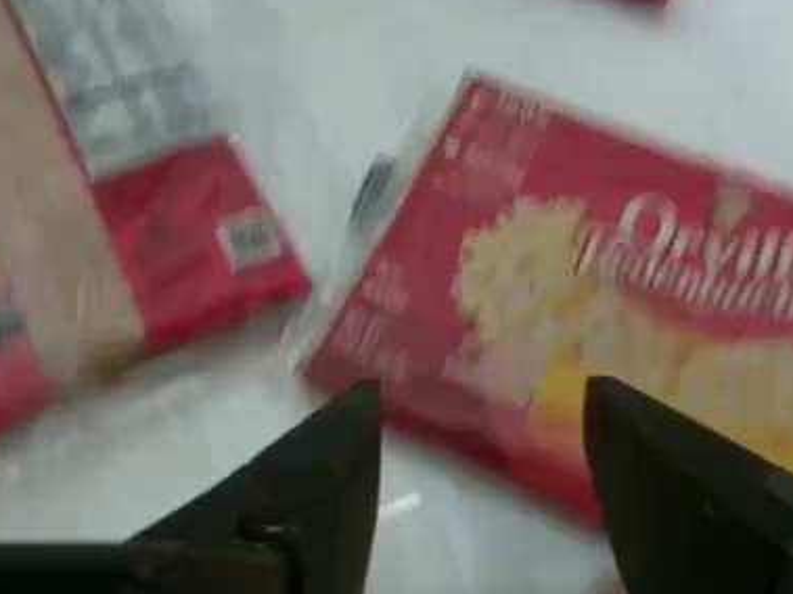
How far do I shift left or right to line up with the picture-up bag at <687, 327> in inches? right: 1.9 inches
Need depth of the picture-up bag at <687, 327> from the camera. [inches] 5.8 inches
